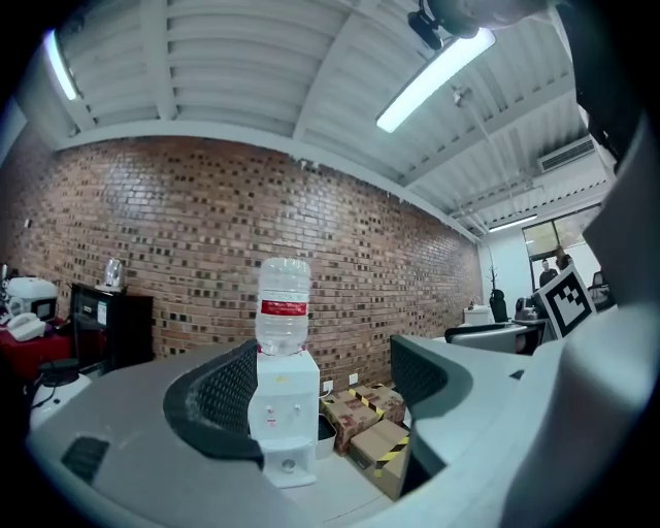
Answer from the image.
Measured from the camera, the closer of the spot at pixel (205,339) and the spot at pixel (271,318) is the spot at pixel (271,318).
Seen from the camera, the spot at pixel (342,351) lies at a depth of 1.23 m.
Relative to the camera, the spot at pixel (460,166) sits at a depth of 1.70 m.
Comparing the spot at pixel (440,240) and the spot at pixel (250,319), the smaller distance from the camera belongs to the spot at pixel (250,319).
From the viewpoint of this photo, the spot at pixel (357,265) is 1.44 m away.
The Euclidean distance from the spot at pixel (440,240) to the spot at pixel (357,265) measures 1.96 m.
